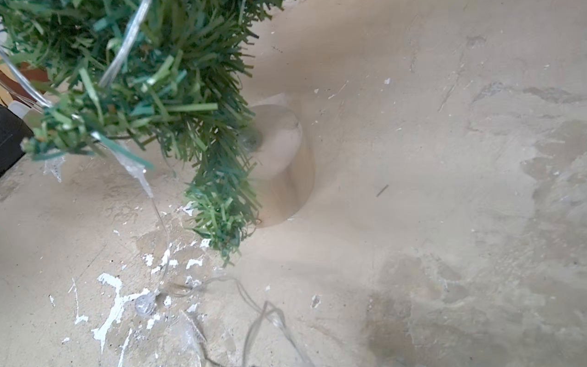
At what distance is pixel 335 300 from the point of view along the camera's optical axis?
0.218 m

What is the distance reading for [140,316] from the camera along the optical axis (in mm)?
241

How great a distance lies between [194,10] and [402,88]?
10.52 inches

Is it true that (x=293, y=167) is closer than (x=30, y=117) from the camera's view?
Yes

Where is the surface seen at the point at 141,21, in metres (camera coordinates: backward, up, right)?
(-0.087, 0.043, -0.044)

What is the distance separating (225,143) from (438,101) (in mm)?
224

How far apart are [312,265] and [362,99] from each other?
0.583ft

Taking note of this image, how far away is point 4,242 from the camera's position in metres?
0.344

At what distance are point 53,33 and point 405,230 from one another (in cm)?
23.2

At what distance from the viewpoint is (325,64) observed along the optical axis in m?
0.391

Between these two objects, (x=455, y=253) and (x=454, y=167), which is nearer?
(x=455, y=253)

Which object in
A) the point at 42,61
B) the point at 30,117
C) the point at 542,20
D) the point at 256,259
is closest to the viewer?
the point at 42,61

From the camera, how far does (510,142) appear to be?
26.8cm

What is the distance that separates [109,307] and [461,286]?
0.277m

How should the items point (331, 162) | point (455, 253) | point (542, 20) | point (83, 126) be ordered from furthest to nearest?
1. point (542, 20)
2. point (331, 162)
3. point (455, 253)
4. point (83, 126)

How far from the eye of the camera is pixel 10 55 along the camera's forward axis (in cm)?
12.6

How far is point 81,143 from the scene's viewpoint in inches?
3.38

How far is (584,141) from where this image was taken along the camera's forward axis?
10.02 inches

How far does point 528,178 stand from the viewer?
0.807 feet

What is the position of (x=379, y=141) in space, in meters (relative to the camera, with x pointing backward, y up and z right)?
(-0.298, 0.034, 0.072)

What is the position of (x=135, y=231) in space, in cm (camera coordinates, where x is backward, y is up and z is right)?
(-30.2, -4.7, -16.8)

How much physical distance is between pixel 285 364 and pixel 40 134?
0.186 m
